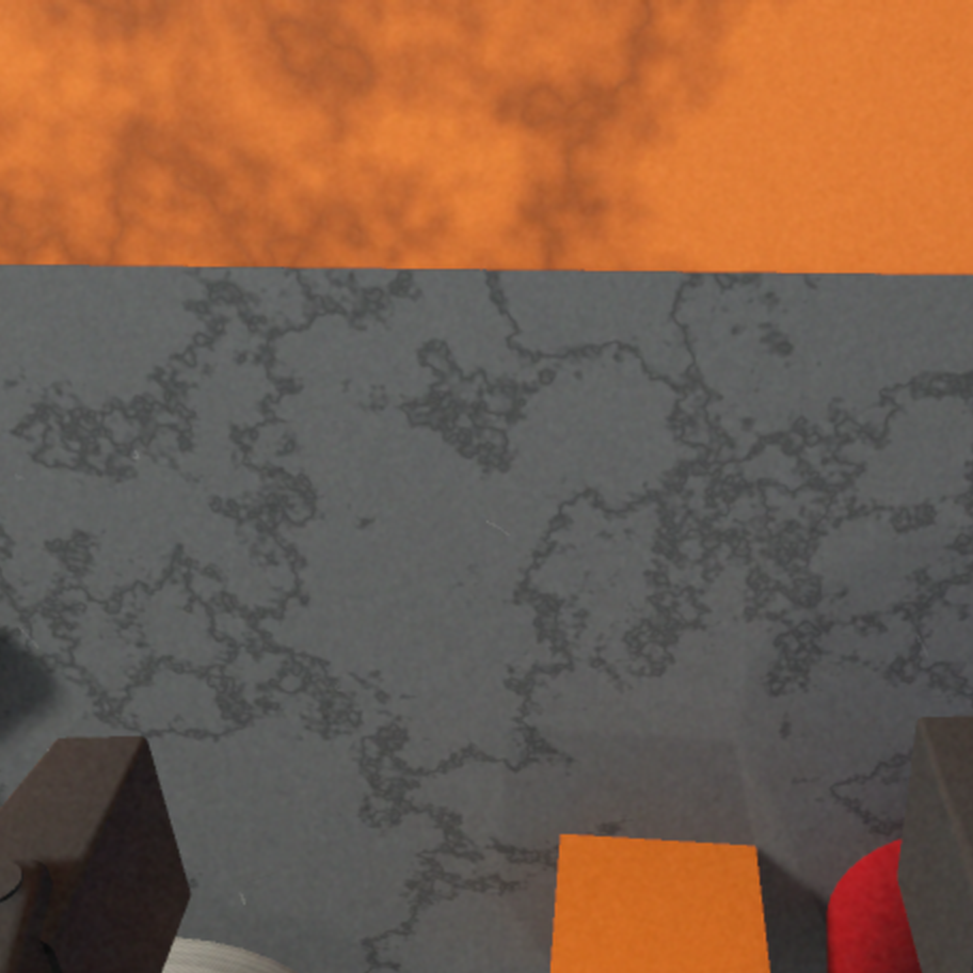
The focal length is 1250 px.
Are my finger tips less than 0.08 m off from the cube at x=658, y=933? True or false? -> false
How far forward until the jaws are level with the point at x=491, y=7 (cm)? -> 12.1 cm in the pointing direction.
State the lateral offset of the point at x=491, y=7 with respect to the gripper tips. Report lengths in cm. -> Roughly 1.1 cm to the left.
